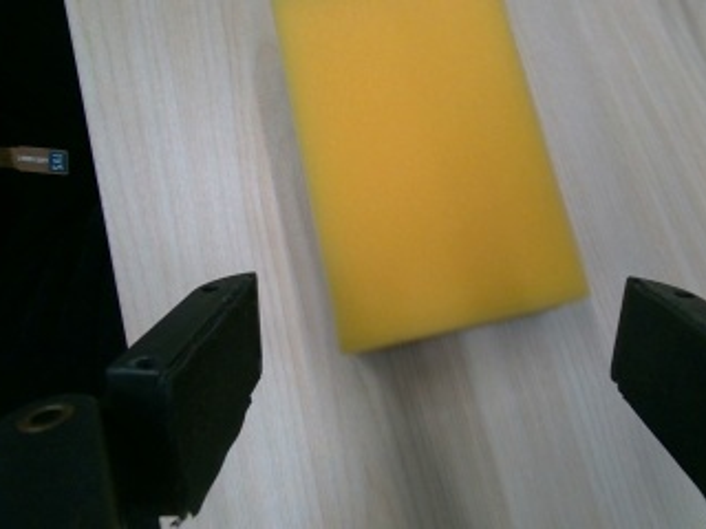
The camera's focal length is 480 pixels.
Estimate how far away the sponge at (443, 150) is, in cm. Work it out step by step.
Actual size: about 7.0 cm
Edge pixels: (308, 178), (542, 131)
Size in pixels = sqrt((542 - 308)^2 + (178 - 131)^2) = 239 px
Distance = focal length * actual size / size in pixels = 480 * 7.0 / 239 = 14.1 cm
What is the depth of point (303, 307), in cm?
16.0
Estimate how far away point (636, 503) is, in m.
0.151
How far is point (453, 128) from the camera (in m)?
0.134
